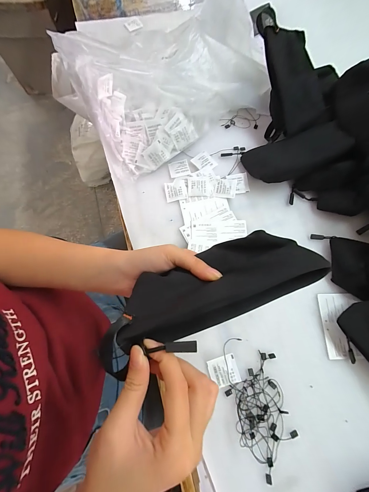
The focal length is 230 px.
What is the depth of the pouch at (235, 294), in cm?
21.9
